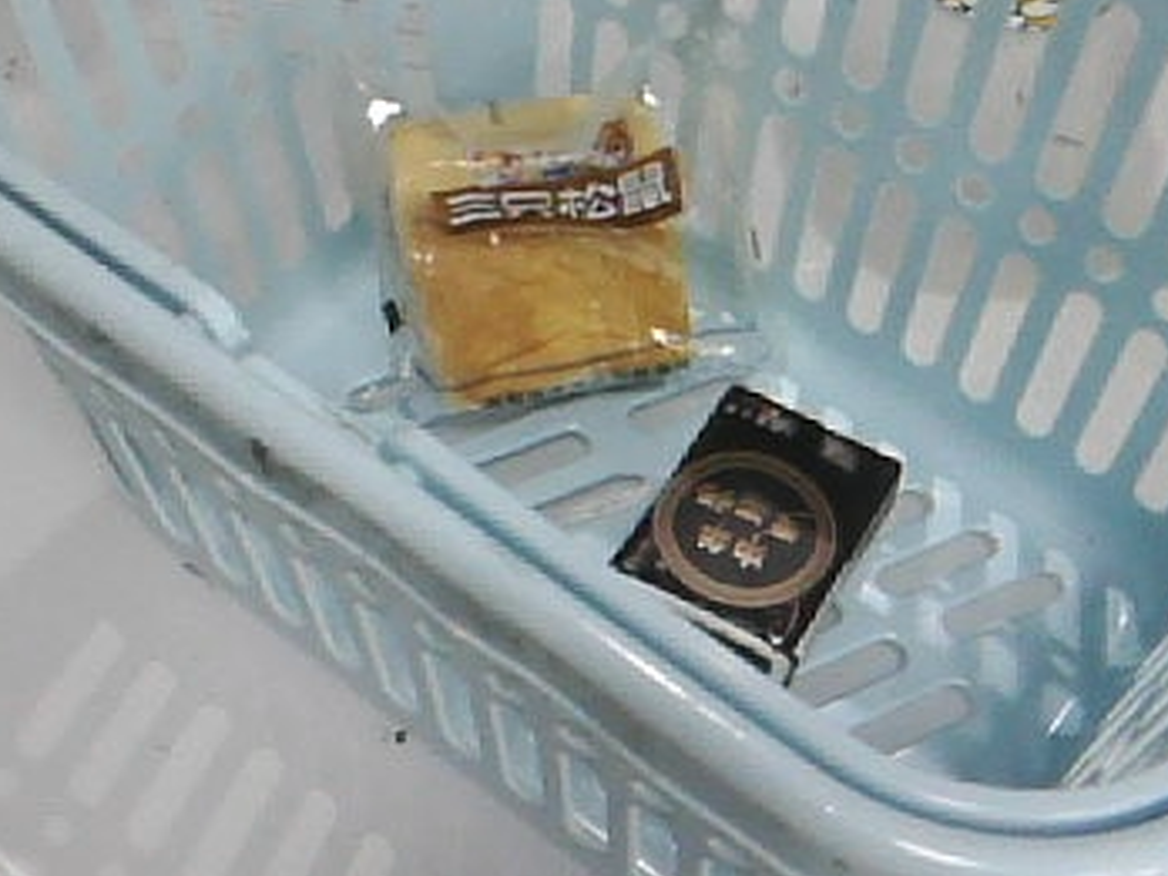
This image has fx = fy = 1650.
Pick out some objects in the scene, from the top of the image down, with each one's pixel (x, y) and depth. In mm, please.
1. packaged bread snack: [542, 250], 435 mm
2. small black packet: [760, 521], 431 mm

